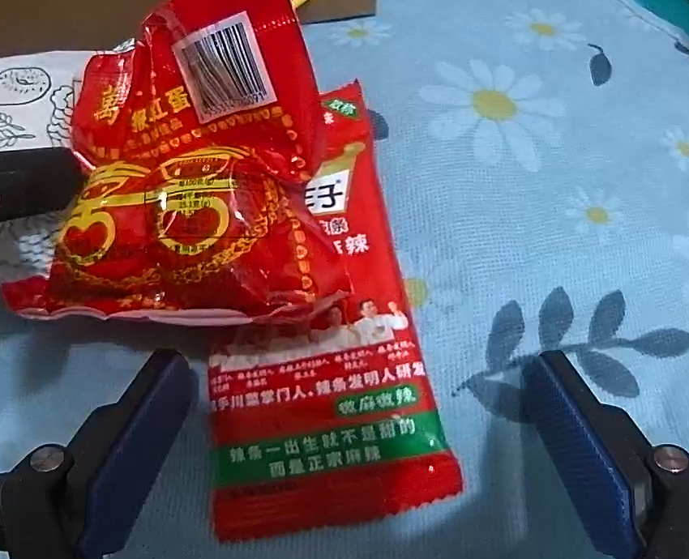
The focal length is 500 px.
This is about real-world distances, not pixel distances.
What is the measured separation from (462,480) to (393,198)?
82 mm

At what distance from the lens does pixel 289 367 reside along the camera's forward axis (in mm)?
118

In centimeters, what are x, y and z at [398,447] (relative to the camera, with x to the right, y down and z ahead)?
(1.2, 3.8, 10.8)

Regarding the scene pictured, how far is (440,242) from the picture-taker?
139mm

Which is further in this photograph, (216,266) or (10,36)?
(10,36)

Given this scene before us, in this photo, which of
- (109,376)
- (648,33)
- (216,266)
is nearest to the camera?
(216,266)

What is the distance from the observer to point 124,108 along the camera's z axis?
12.9cm

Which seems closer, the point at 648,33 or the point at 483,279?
the point at 483,279

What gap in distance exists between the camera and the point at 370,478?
10.8cm

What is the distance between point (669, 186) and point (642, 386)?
7.5 centimetres

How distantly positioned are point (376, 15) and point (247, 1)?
112mm

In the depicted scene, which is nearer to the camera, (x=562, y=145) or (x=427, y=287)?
(x=427, y=287)

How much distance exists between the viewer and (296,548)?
0.105 meters

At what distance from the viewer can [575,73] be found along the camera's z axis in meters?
0.170

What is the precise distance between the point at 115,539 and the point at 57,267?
7.2 cm

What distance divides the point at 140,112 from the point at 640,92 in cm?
18.5

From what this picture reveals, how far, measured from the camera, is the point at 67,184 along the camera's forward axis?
0.398ft

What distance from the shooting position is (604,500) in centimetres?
7.3

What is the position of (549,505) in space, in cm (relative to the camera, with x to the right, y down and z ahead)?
(4.8, 5.6, 10.5)

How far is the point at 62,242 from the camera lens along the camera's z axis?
112mm

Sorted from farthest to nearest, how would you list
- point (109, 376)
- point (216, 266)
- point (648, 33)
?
point (648, 33)
point (109, 376)
point (216, 266)

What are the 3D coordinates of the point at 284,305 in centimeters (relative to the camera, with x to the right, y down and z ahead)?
(-1.3, 0.6, 11.0)
